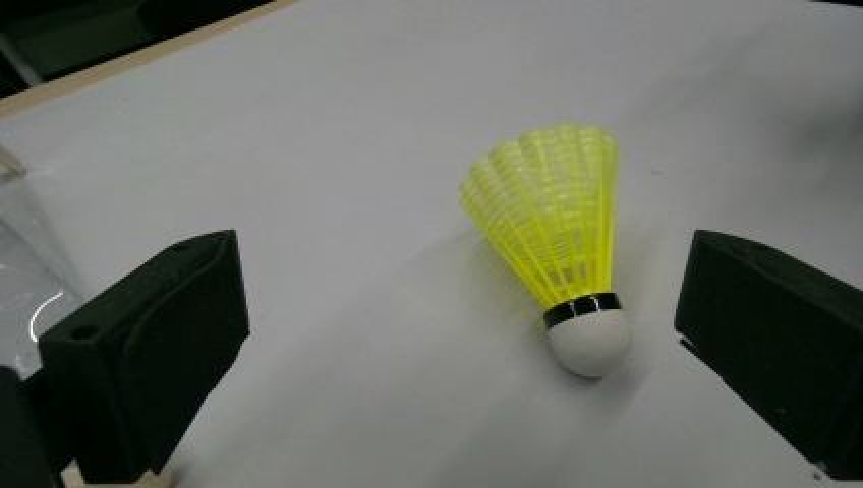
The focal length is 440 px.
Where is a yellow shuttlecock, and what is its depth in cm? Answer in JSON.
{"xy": [538, 190], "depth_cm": 15.4}
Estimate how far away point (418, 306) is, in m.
0.18
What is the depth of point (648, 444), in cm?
14.0
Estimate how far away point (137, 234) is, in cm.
22.2
